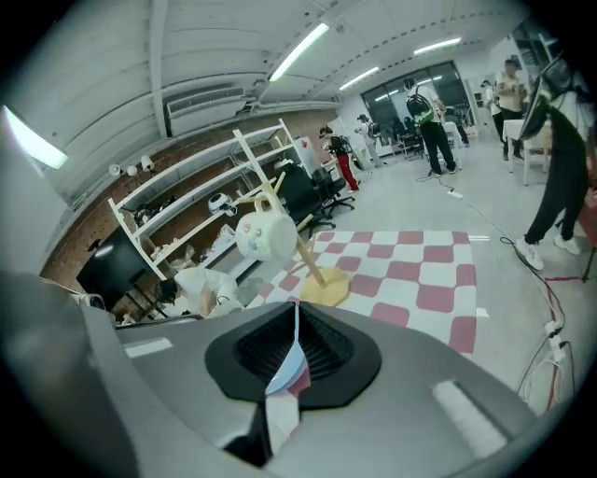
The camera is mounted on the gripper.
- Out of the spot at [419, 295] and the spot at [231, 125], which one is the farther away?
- The spot at [231, 125].
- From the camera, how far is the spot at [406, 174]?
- 237 cm.
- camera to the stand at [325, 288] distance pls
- 40 cm.
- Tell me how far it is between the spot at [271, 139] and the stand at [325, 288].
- 333 cm.
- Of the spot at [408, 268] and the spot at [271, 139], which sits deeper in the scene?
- The spot at [271, 139].
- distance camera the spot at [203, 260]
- 177 cm.
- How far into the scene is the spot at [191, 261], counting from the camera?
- 158 cm.
